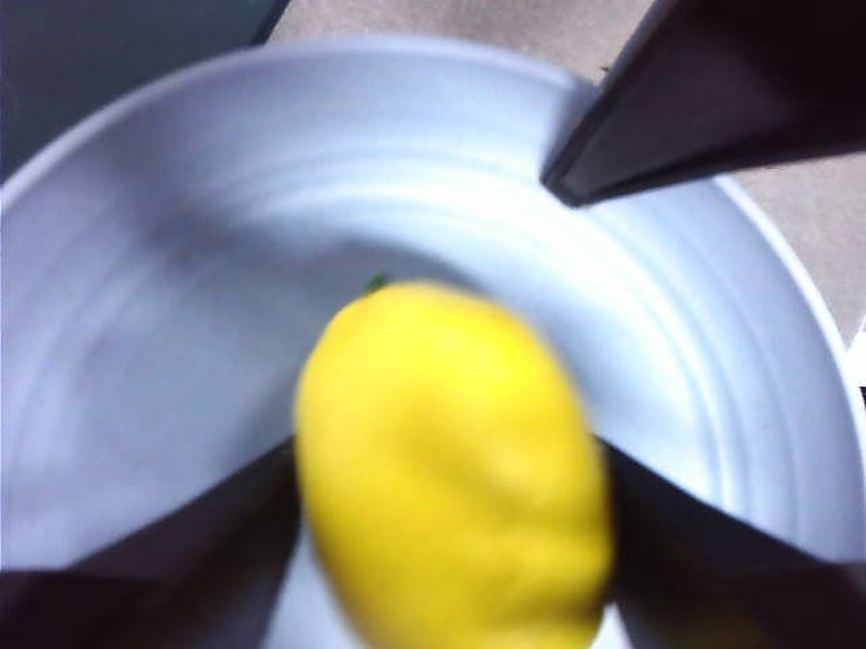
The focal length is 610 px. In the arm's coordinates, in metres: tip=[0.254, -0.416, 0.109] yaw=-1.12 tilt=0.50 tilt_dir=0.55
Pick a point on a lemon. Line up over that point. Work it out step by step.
Lemon: at (455, 487)
Where the gripper would land: (443, 449)
Offset right in the image ≈ 0.004 m
Offset up in the image ≈ -0.004 m
Image right, in the arm's axes = (cos(yaw), sin(yaw)) = (cos(-1.12), sin(-1.12)) = (0.436, -0.900)
Image up, in the arm's axes = (-sin(yaw), cos(yaw)) = (0.900, 0.436)
Move = offset right × image right + offset up × image up = 0.004 × (0.436, -0.900) + (-0.004) × (0.900, 0.436) = (-0.002, -0.005) m
Target = tip + move = (0.254, -0.416) + (-0.002, -0.005) = (0.252, -0.421) m
Distance to move = √((-0.002)² + (-0.005)²) = 0.005 m
Lined up already (within 0.02 m)? 0.005 < 0.02, so yes
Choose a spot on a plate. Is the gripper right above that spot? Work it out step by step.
Plate: at (191, 233)
Where the gripper would land: (443, 449)
Offset right in the image ≈ -0.057 m
Offset up in the image ≈ 0.048 m
Image right, in the arm's axes = (cos(yaw), sin(yaw)) = (cos(-1.12), sin(-1.12)) = (0.436, -0.900)
Image up, in the arm's axes = (-sin(yaw), cos(yaw)) = (0.900, 0.436)
Move = offset right × image right + offset up × image up = -0.057 × (0.436, -0.900) + 0.048 × (0.900, 0.436) = (0.018, 0.072) m
Target = tip + move = (0.254, -0.416) + (0.018, 0.072) = (0.272, -0.344) m
Distance to move = √(0.018² + 0.072²) = 0.074 m
Lined up (within 0.02 m)? 0.074 ≥ 0.02, so no
